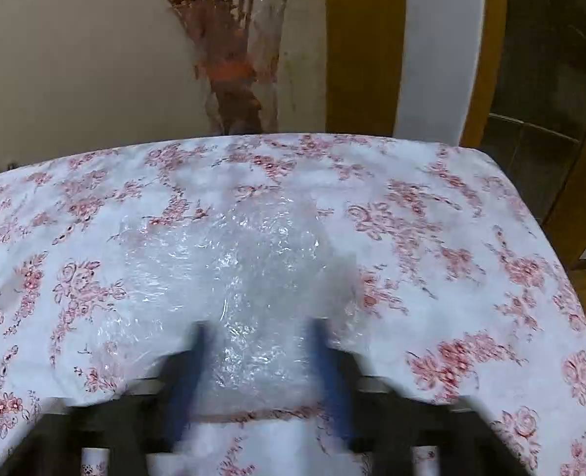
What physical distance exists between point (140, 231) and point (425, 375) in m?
0.19

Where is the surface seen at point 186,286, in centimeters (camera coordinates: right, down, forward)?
(-5.7, 2.6, 15.4)

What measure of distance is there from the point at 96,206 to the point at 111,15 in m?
0.56

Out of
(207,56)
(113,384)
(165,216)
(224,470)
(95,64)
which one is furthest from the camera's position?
(95,64)

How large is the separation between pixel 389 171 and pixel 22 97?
91.4cm

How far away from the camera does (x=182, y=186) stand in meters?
0.22

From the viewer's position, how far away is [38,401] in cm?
9.7

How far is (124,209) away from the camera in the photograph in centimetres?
20.2

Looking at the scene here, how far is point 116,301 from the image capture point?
0.15 meters

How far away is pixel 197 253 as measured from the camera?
0.17 metres

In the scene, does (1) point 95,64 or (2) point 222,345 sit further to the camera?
(1) point 95,64

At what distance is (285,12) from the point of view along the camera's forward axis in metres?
0.47

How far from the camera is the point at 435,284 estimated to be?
0.514 feet

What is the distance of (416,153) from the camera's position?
0.847 ft

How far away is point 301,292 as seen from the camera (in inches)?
5.90

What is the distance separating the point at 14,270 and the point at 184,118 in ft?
1.89

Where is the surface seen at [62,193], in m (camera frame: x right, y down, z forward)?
(-0.217, -0.046, 0.225)

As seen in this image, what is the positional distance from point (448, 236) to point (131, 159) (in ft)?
0.92

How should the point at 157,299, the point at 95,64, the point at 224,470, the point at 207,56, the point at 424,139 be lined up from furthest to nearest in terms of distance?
the point at 424,139 > the point at 95,64 > the point at 207,56 > the point at 157,299 > the point at 224,470

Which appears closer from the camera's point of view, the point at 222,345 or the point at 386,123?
the point at 222,345

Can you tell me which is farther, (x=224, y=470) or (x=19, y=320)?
(x=19, y=320)

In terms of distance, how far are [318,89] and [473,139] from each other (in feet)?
1.37

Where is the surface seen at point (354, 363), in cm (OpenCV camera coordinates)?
(2.1, 4.1, 9.4)
